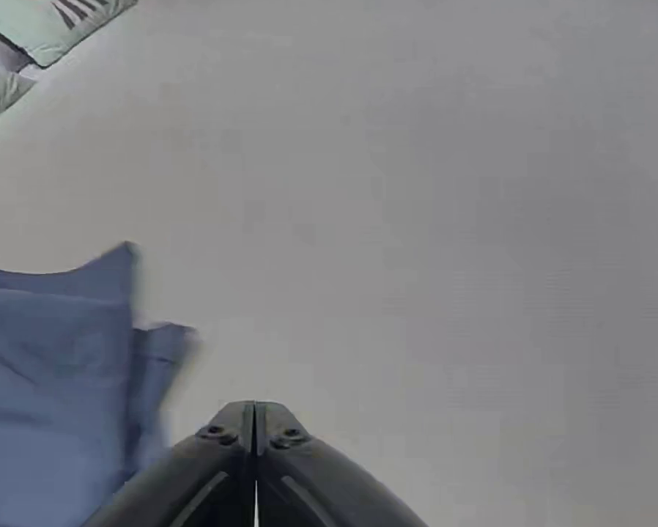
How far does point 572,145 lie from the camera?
240mm

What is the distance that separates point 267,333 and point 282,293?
0.02 m

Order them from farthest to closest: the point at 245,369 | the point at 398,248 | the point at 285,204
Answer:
the point at 285,204 > the point at 398,248 > the point at 245,369

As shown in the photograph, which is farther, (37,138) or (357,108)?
(37,138)

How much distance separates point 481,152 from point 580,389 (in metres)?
0.16

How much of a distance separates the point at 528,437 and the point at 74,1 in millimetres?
1245

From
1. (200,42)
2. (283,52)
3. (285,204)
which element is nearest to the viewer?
(285,204)

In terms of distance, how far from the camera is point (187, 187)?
0.29 m

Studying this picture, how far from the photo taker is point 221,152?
0.31 meters

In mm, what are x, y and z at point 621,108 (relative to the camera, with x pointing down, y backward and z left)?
(-109, -255, -227)

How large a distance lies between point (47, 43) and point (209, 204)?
2.960 ft

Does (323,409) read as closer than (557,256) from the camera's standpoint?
Yes

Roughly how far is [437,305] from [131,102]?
424mm

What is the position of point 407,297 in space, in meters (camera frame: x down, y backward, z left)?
(0.016, -0.198, -0.037)

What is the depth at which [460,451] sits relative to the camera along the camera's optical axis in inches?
5.78

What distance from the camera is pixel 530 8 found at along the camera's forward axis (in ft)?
1.29

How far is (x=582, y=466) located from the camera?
0.429ft

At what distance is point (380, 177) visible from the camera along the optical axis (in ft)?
0.84

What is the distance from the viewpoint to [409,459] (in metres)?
0.15

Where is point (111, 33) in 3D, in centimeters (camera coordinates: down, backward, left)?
(-53.4, -77.5, 49.3)

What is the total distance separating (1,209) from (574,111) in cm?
53.6

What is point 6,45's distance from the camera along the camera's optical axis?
772mm

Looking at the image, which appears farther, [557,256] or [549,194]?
[549,194]
